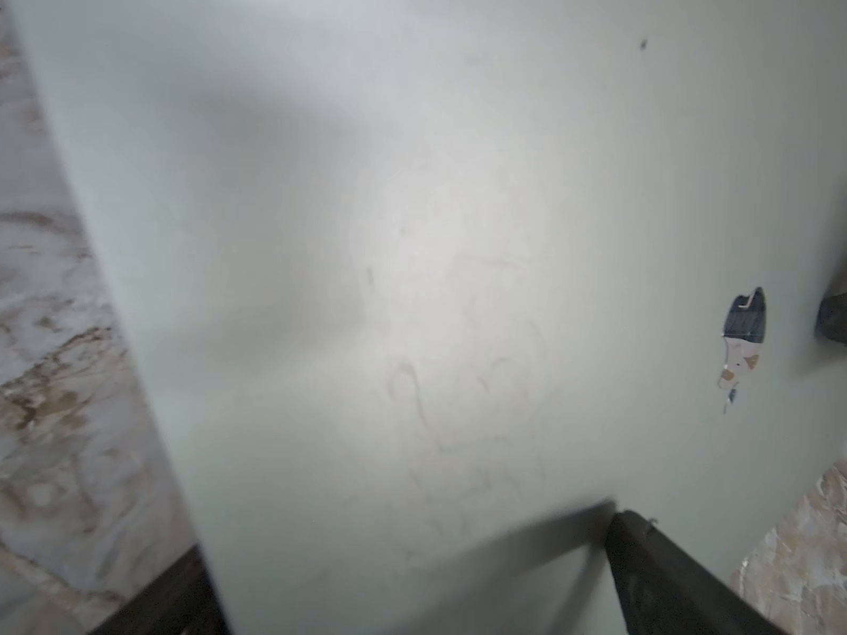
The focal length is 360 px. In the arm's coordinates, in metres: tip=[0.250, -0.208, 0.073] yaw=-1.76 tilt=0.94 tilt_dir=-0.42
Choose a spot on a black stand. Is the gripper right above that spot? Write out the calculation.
Black stand: at (846, 320)
Where the gripper would land: (391, 525)
Error right in the image ≈ 0.157 m
Error up in the image ≈ 0.067 m
Image right, in the arm's axes = (cos(yaw), sin(yaw)) = (cos(-1.76), sin(-1.76)) = (-0.188, -0.982)
Image up, in the arm's axes = (-sin(yaw), cos(yaw)) = (0.982, -0.188)
Move = error right × image right + error up × image up = 0.157 × (-0.188, -0.982) + 0.067 × (0.982, -0.188) = (0.036, -0.167) m
Goal = tip + move = (0.250, -0.208) + (0.036, -0.167) = (0.286, -0.375) m
Length of the move = √(0.036² + (-0.167)²) = 0.171 m
Lined up (within 0.02 m)? 0.171 ≥ 0.02, so no
